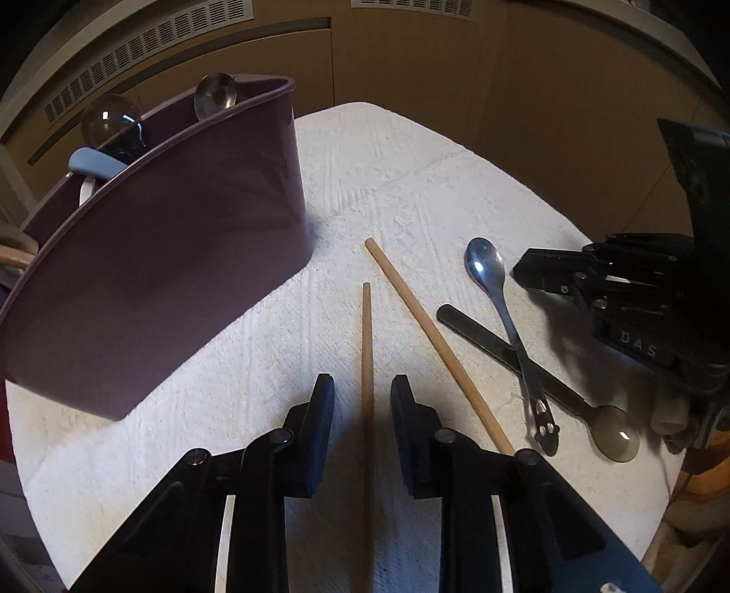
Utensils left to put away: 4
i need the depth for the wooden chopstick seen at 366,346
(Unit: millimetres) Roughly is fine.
144 millimeters
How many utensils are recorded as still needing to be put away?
4 utensils
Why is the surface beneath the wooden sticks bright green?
The surface beneath the wooden sticks is white, not bright green.
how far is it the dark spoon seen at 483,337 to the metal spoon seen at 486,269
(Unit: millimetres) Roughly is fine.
45 millimeters
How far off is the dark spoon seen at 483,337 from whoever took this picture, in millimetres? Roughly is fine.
146 millimeters
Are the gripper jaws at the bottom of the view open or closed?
Open
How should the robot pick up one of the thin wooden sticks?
It should align its jaws on either side of the stick and close them gently near the middle.
